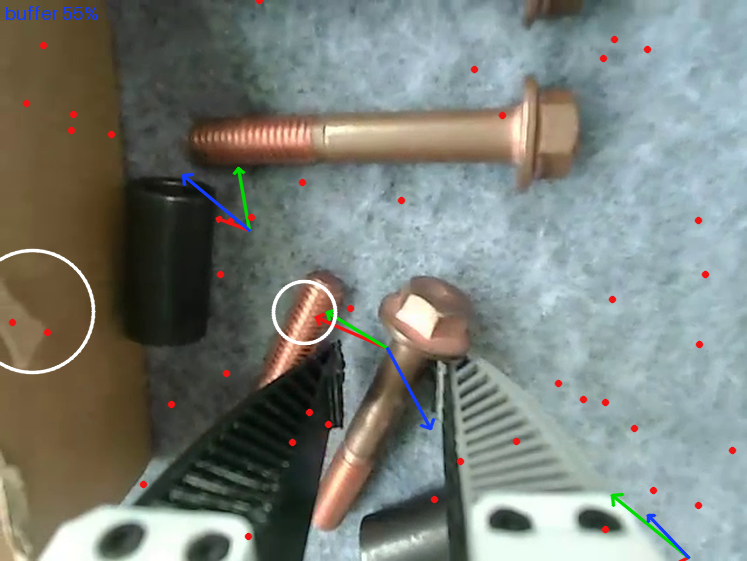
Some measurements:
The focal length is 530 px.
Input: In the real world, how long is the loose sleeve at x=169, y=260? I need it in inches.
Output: 1.5 inches
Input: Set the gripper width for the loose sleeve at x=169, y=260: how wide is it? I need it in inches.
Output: 0.8 inches
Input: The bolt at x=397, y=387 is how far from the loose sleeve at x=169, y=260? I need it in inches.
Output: 2.2 inches
